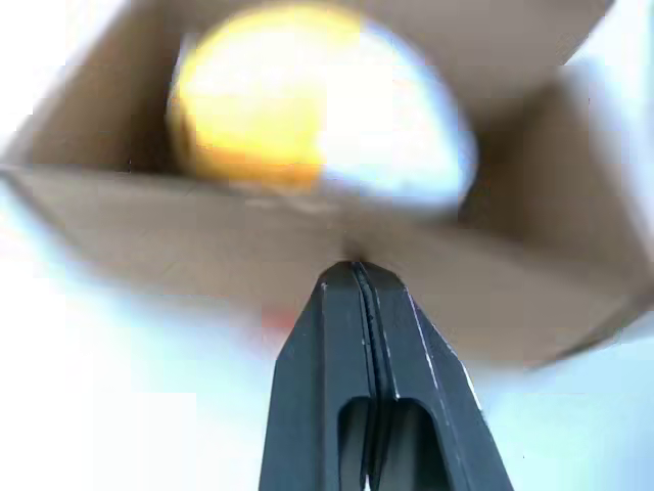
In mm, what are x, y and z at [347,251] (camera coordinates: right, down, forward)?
(5, 1, 99)

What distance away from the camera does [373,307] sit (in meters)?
0.071

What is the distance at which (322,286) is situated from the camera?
2.99 inches

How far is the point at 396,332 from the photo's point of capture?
66 millimetres

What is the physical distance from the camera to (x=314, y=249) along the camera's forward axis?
99mm

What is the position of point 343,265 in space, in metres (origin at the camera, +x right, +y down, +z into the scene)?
(0.004, 0.004, 0.088)

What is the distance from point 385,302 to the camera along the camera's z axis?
72 mm

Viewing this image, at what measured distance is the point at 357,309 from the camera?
70 mm

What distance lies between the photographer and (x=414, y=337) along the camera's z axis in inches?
2.60

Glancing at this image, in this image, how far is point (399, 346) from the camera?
0.064m

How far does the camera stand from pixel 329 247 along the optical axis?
0.098m
